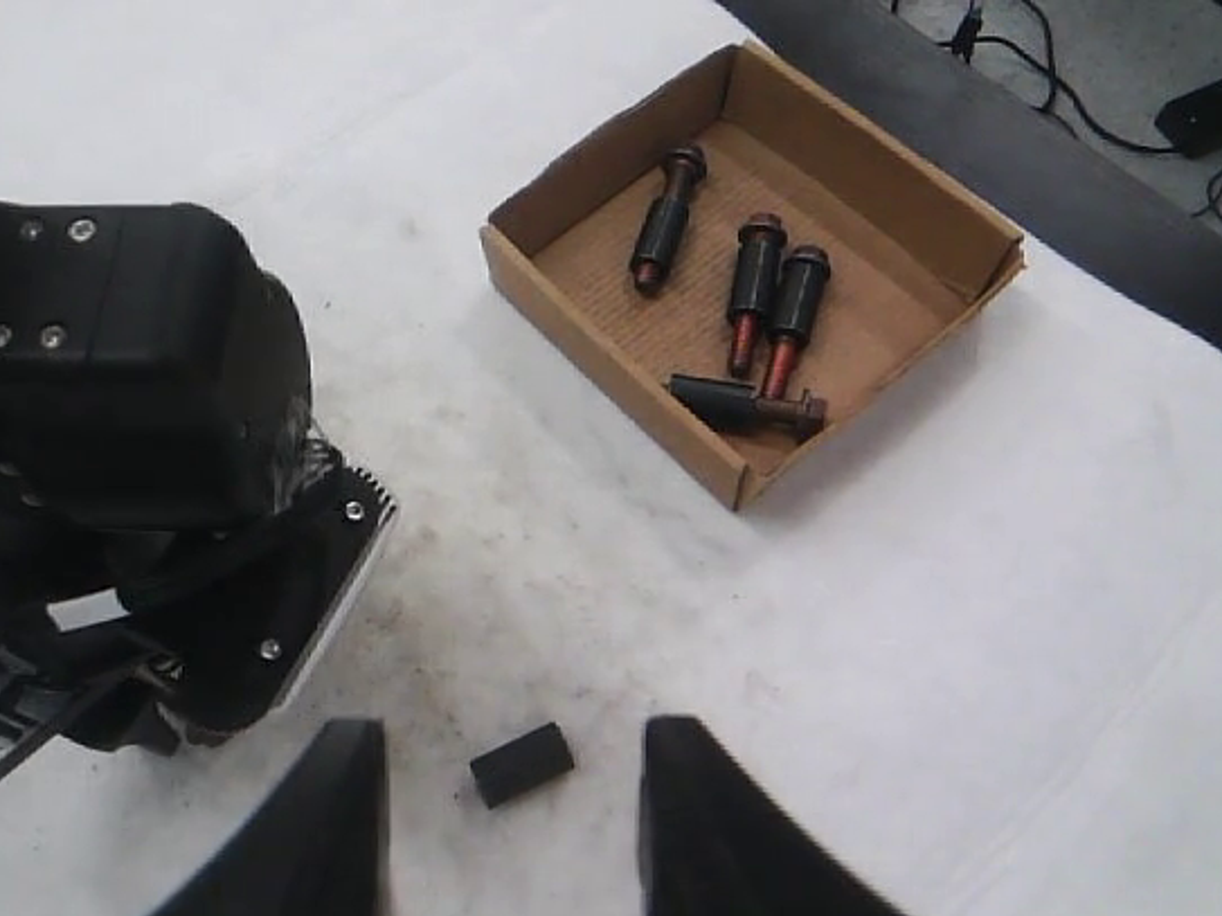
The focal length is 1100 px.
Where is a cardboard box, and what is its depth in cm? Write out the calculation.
Pixel: (592, 280)
Endpoints: (600, 388), (878, 129)
Size in the image = sqrt((878 - 600)^2 + (388 - 129)^2) = 380 px
Physical size ≈ 15.7 cm
Depth = focal length * physical size / size in the image = 1100 * 15.7 / 380 = 45.4 cm
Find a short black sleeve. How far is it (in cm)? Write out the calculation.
Pixel: (525, 764)
Endpoints: (477, 787), (569, 743)
Size in the image = sqrt((569 - 477)^2 + (787 - 743)^2) = 102 px
Physical size ≈ 3.5 cm
Depth = focal length * physical size / size in the image = 1100 * 3.5 / 102 = 37.7 cm
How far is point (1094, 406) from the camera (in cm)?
44.3
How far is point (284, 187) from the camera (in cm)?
51.1
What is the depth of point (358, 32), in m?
0.55
